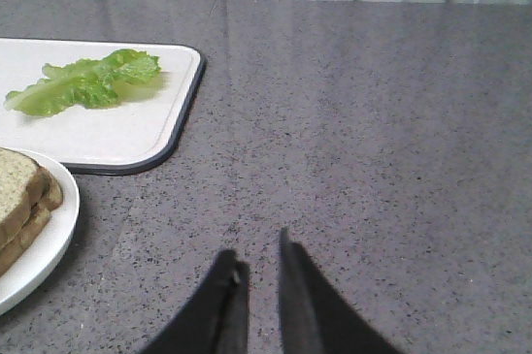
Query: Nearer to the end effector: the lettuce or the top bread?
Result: The top bread.
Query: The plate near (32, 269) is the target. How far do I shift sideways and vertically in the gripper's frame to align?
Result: Left by 15.3 centimetres; down by 11.8 centimetres.
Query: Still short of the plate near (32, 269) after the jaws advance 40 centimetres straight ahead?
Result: No.
